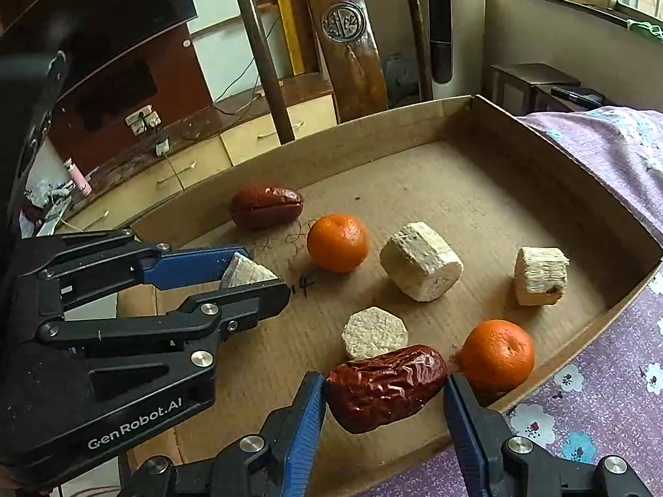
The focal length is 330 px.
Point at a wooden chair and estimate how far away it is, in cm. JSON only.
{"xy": [343, 29], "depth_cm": 52.8}
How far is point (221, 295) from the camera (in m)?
0.12
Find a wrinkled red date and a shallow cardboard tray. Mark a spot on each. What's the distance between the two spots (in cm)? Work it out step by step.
Wrinkled red date: at (387, 386), depth ≈ 10.6 cm
Shallow cardboard tray: at (592, 192), depth ≈ 18.8 cm
Gap in the image plane ≈ 17.5 cm
Depth gap = 18.8 - 10.6 = 8.2 cm
Straight-line distance = √(gap in the image plane² + depth gap²) = √(17.5² + 8.2²) = 19.3 cm
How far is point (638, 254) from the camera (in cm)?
16.8
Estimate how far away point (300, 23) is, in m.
1.28
